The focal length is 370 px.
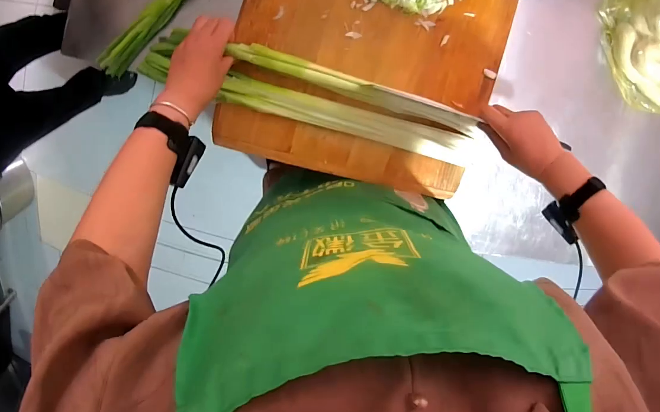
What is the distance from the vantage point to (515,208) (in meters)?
0.679

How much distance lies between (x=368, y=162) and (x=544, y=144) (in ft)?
0.914

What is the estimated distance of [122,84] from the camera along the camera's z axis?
1.168 m

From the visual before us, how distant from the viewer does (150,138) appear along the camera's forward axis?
365 mm

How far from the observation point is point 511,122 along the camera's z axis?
16.66 inches

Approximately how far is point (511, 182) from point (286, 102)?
1.487 ft

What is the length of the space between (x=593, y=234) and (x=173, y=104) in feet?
1.733

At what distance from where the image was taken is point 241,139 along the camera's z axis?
562mm

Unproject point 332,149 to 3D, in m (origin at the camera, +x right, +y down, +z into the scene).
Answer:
(0.004, -0.090, 0.578)

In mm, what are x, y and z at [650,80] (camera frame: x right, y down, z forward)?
(650, -235, 495)

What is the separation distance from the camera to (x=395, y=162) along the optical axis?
0.586 meters

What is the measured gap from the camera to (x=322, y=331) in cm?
16.9

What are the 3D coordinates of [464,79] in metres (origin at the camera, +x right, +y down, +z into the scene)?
(0.217, -0.204, 0.540)

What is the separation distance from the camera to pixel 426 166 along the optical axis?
593 millimetres

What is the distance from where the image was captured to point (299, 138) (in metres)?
0.568
